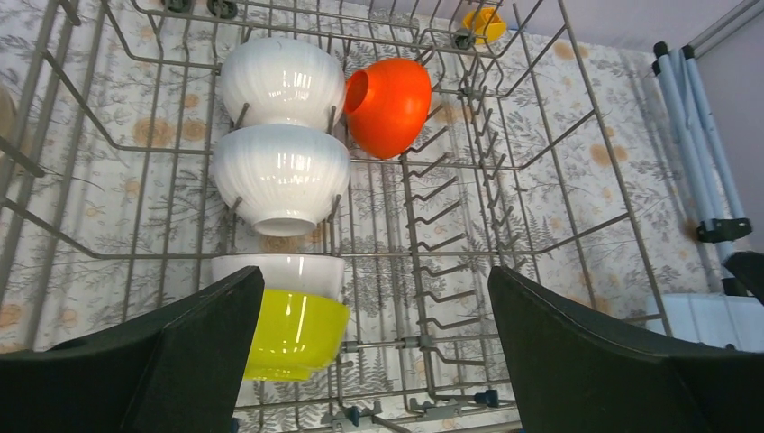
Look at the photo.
> Where does the yellow-green bowl at pixel 304,319 sit, left or right, with respect to the gripper?
To reach the yellow-green bowl at pixel 304,319, the hand has to go left.
> Camera-to-yellow-green bowl at pixel 304,319 range? No need to be exact.
The camera is separated from the yellow-green bowl at pixel 304,319 by 263 millimetres.
> If we only count the gripper's forward direction, how far is the orange bowl at pixel 388,96 from the fingertips? No need to be exact.
To be level with the orange bowl at pixel 388,96, the gripper must still advance 260 millimetres.
> How far does the white bowl at pixel 282,76 sit from the gripper fingertips? No need to be exact.
Distance from the claw tips to the white bowl at pixel 282,76 is estimated at 242 millimetres.
